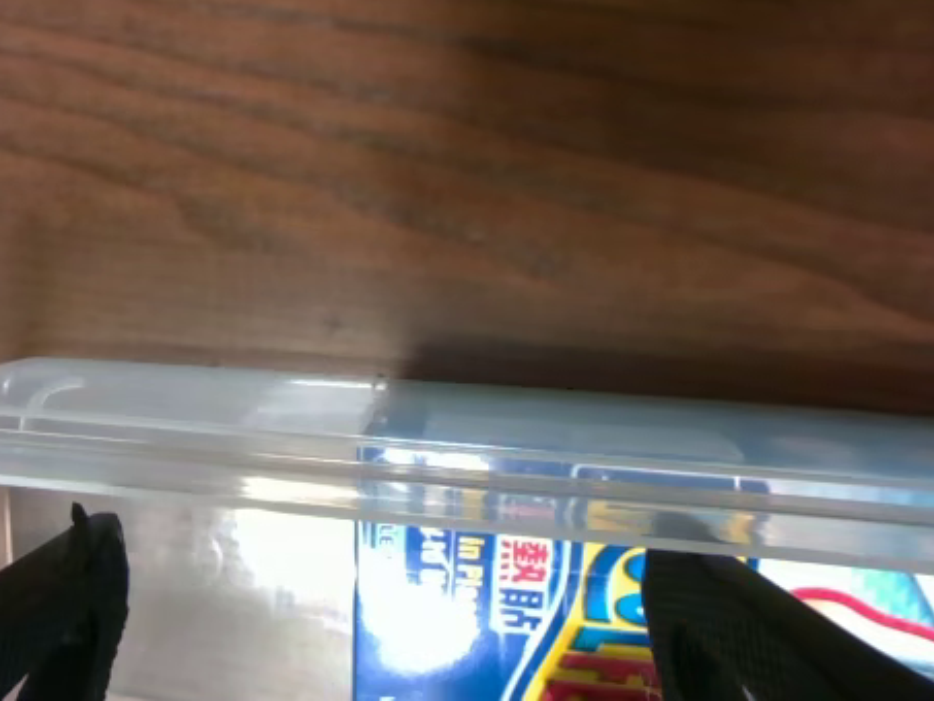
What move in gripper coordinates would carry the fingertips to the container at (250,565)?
left 1.6 in, then down 3.0 in, then forward 3.2 in
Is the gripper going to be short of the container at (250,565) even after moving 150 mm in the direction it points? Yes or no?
no
